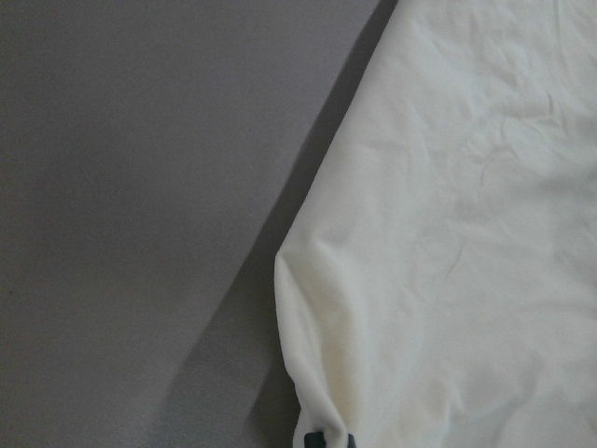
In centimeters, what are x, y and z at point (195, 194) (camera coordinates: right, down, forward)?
(-4.5, -1.4, 18.7)

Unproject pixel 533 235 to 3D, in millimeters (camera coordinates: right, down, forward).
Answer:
(135, 5, 251)

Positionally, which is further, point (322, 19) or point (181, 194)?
point (322, 19)

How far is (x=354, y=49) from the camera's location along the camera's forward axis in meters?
0.22

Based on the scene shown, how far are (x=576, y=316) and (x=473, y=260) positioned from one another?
84mm

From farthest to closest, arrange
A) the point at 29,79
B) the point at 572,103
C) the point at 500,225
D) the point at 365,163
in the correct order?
the point at 572,103 → the point at 500,225 → the point at 365,163 → the point at 29,79

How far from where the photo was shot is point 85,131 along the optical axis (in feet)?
0.56

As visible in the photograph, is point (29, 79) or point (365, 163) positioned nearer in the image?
point (29, 79)

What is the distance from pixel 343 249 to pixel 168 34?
12.0 cm

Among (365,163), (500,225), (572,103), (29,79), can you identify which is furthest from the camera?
(572,103)

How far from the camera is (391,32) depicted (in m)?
0.21

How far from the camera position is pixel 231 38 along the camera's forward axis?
195 mm

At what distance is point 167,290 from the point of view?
0.593 ft

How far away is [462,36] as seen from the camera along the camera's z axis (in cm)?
23.1

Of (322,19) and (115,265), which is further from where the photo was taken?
(322,19)

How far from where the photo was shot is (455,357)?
22.7 centimetres

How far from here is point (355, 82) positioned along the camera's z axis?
0.22 metres

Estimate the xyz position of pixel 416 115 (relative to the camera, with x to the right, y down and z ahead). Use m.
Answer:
(0.058, -0.055, 0.214)

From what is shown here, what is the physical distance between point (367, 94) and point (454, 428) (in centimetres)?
17.5

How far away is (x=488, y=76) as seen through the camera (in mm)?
237

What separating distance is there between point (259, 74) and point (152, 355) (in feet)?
0.43

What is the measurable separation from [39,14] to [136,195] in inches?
3.09

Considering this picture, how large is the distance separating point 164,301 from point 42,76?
0.329 feet
